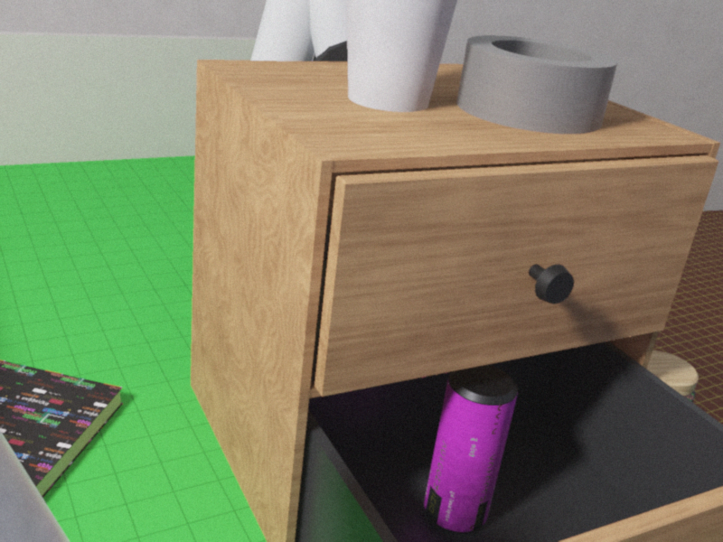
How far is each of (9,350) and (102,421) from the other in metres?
0.17

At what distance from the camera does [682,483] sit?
2.059 feet

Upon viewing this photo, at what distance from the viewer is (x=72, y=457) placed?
66.3 cm

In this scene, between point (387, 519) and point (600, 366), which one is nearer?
point (387, 519)

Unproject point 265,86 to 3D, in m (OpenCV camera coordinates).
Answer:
(-0.073, -0.140, 0.586)

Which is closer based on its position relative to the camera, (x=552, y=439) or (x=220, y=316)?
(x=220, y=316)

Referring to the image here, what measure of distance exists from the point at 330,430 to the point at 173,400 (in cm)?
18.4

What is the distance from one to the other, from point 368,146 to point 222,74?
0.19 meters

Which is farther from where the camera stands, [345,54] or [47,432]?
[345,54]

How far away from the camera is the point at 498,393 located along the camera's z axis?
1.877ft

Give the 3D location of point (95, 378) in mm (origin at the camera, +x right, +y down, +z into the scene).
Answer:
(-266, 108, 772)

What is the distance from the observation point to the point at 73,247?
102.6 cm

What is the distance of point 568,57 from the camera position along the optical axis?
0.61 meters

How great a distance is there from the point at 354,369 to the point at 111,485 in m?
0.27

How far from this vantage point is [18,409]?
687 millimetres

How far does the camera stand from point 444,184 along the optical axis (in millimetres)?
471

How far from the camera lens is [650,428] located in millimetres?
652
